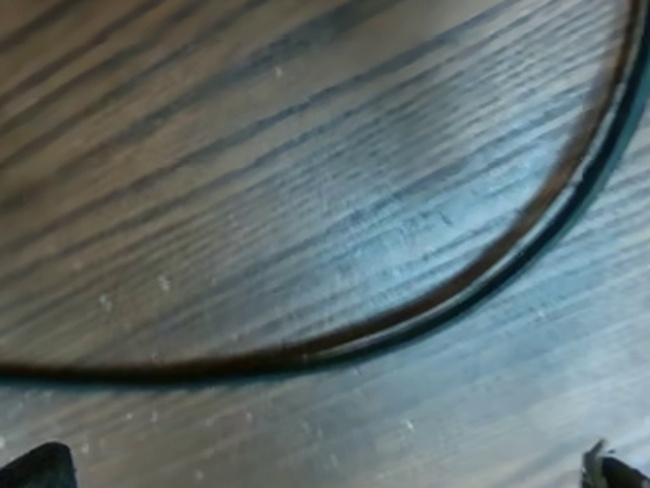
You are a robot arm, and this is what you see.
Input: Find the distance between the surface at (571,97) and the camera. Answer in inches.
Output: 4.2 inches.
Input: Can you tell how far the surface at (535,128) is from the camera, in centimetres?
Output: 11.0 centimetres.
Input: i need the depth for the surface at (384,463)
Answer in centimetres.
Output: 16.1 centimetres.
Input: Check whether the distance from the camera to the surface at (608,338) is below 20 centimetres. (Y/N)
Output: Y.
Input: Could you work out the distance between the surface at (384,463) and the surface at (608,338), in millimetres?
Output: 64 millimetres.
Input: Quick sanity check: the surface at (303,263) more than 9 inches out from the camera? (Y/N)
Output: N.
